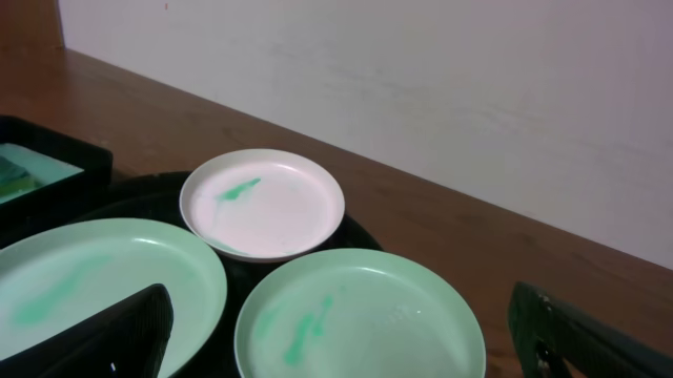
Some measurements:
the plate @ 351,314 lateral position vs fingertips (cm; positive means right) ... +1.5
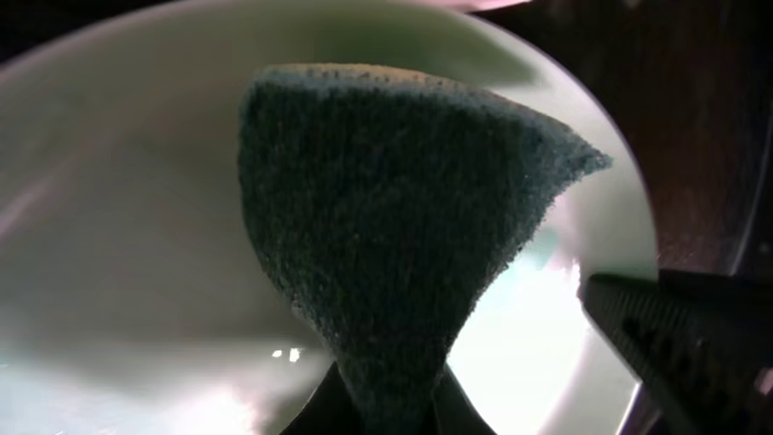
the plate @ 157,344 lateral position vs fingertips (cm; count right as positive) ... -5.9
